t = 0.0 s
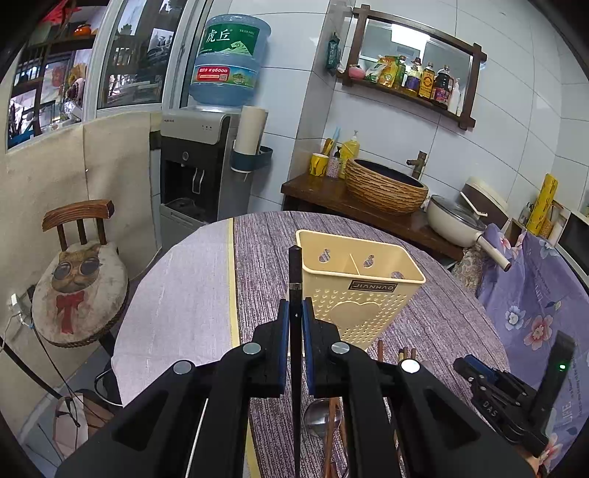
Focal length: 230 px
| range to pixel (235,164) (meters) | 0.725 |
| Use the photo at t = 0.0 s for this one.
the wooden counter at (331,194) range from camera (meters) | 0.869 |
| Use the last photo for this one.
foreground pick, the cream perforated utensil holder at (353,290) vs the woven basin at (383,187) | cream perforated utensil holder |
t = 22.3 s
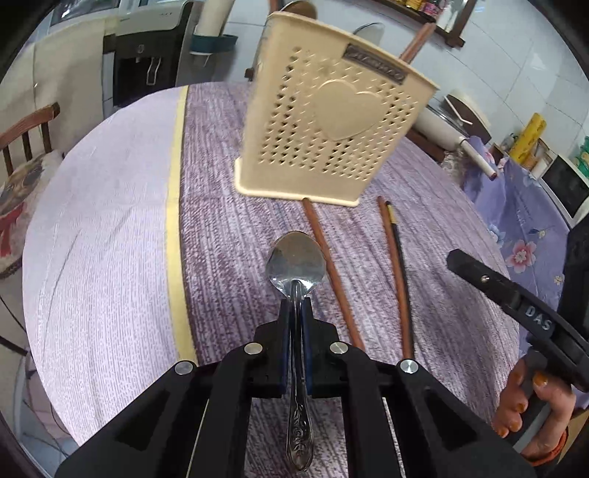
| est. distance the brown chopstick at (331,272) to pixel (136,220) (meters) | 0.159 |
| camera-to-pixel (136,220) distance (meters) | 0.143 |
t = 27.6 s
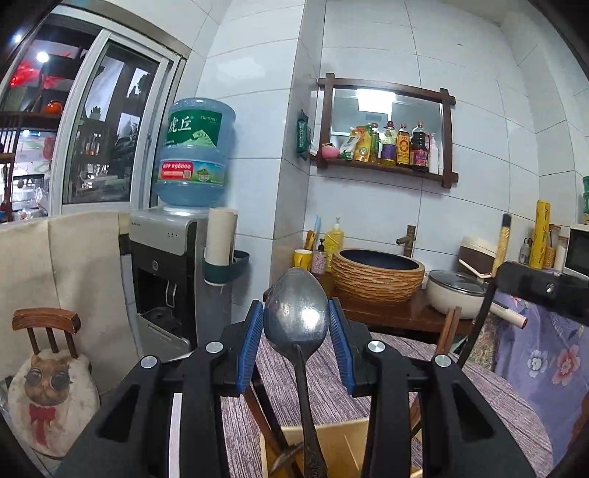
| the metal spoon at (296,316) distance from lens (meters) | 0.115 |
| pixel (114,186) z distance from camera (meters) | 0.632 |
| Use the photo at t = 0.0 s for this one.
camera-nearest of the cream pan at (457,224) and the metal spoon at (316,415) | metal spoon |
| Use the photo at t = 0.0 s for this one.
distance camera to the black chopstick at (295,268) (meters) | 0.112 |
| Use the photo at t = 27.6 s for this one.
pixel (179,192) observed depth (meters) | 0.649 |
